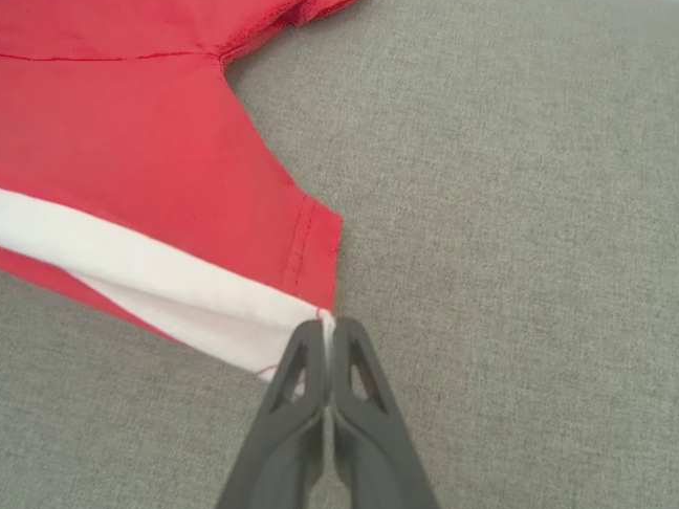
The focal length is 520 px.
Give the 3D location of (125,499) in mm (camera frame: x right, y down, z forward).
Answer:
(-83, 94, 187)

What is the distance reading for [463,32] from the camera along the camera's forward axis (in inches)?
11.90

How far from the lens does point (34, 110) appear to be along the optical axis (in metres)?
0.25

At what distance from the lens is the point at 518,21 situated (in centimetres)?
31.1

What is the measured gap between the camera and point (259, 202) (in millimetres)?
226

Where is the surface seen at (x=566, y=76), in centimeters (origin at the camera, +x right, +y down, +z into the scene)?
(12.3, -9.5, 28.8)

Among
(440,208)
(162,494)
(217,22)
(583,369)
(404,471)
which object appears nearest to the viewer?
(404,471)

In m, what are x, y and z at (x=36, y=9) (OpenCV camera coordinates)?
(-0.162, -0.130, 0.288)

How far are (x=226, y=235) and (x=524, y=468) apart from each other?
0.15 meters

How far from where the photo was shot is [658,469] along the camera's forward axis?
190mm

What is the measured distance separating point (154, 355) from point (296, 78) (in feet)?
0.52

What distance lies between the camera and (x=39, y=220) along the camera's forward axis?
0.18 metres

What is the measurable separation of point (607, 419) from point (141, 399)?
0.618 feet

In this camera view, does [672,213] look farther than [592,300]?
Yes

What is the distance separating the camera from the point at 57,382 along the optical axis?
20.4cm

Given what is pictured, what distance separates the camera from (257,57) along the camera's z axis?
289 mm

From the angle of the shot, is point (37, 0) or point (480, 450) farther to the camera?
point (37, 0)

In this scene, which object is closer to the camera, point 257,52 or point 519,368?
point 519,368

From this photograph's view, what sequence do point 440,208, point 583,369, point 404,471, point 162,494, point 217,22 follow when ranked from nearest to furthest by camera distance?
point 404,471 < point 162,494 < point 583,369 < point 440,208 < point 217,22

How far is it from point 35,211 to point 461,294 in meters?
0.17

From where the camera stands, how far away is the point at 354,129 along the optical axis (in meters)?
0.26

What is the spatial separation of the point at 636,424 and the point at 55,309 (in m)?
0.25

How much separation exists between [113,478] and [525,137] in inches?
9.57
